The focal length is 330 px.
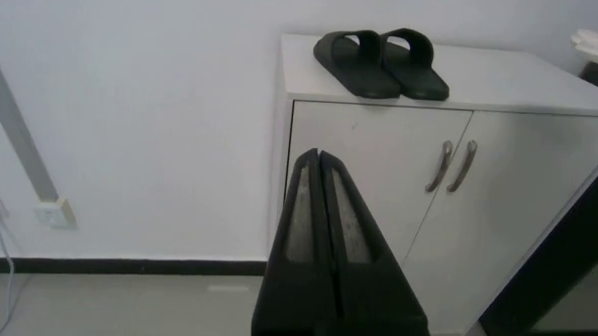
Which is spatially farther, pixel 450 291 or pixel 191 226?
pixel 191 226

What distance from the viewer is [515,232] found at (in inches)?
25.98

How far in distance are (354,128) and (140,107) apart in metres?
0.523

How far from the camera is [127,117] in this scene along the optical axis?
2.475 ft

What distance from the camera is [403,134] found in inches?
19.58

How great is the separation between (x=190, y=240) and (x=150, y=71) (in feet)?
1.718

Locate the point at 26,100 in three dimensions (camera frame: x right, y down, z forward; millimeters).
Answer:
(-607, -151, 710)

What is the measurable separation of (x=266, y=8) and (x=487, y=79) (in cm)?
43.8

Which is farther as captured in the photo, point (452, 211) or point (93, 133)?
point (93, 133)

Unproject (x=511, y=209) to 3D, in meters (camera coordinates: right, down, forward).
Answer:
(0.397, 0.078, 0.619)

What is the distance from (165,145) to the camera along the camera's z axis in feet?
2.636

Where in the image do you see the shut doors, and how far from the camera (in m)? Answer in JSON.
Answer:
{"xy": [375, 136], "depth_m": 0.493}

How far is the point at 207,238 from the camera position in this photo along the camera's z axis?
39.31 inches

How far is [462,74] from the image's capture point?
1.933ft

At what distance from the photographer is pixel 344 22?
0.702 meters

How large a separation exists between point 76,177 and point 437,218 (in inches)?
34.08

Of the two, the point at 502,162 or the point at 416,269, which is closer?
the point at 502,162

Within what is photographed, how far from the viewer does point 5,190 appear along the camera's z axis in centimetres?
83.0
